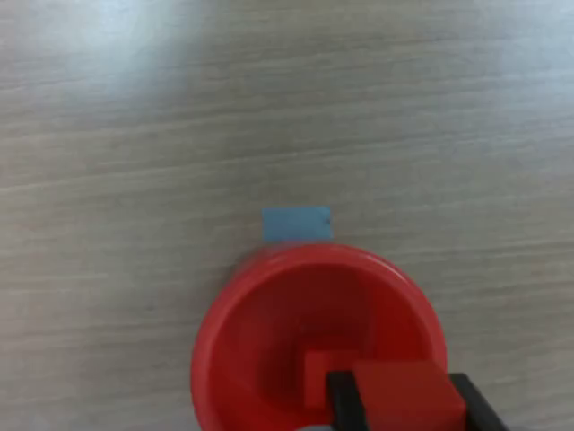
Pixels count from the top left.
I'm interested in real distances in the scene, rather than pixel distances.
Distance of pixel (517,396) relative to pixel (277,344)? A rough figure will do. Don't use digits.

one hundred thirty-three millimetres

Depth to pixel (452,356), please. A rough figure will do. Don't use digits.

two hundred eighty-eight millimetres

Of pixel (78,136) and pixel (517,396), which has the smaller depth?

pixel (78,136)

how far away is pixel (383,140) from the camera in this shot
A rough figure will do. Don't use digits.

two hundred seventy-two millimetres

